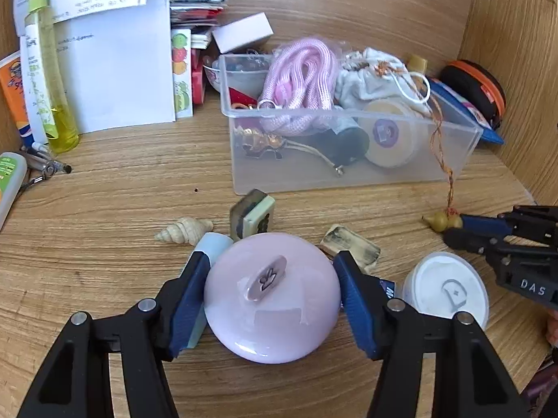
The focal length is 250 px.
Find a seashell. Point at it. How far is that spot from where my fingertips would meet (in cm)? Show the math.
Where the fingertips would meet: at (272, 258), depth ≈ 13.1 cm
Seashell: at (183, 232), depth ≈ 15.0 cm
Forward = object depth - fingertip depth = 15.0 - 13.1 = 1.9 cm
Right of the fingertips ≈ -5.6 cm
Down from the fingertips ≈ -1.0 cm
Total distance = sqrt(forward^2 + right^2 + down^2) = sqrt(1.9^2 + (-5.6)^2 + (-1.0)^2) = 6.0 cm
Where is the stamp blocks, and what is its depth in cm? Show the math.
Position in the image: (252, 214)
Opposite edges: (229, 220), (274, 205)
Span in pixels = sqrt((274 - 229)^2 + (220 - 205)^2) = 47 px
Actual span ≈ 2.8 cm
Depth = focal length * actual span / span in pixels = 250 * 2.8 / 47 = 14.9 cm
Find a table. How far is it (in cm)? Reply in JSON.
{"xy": [110, 189], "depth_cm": 18.4}
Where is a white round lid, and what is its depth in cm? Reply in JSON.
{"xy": [445, 289], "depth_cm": 11.4}
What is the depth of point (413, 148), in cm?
19.4
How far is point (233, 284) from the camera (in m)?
0.094
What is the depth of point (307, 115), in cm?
15.1
